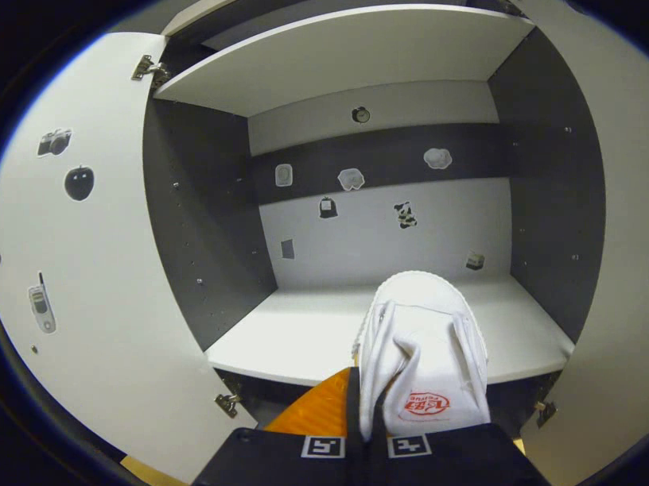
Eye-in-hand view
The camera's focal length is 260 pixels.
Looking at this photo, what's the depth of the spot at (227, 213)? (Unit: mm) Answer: 428
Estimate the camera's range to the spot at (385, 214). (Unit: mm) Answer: 448
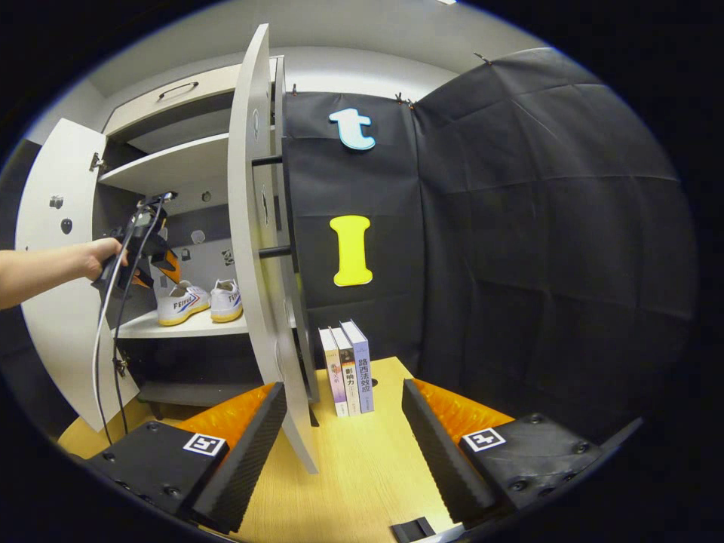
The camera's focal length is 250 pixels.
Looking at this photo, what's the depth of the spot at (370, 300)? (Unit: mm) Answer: 987
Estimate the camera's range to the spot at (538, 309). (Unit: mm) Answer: 602
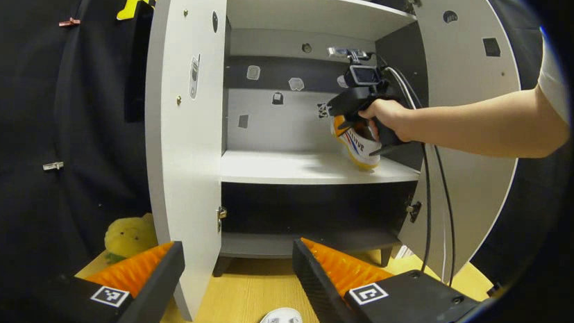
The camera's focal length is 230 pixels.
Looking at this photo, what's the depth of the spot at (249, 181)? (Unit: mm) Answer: 430
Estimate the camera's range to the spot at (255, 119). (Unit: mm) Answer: 684
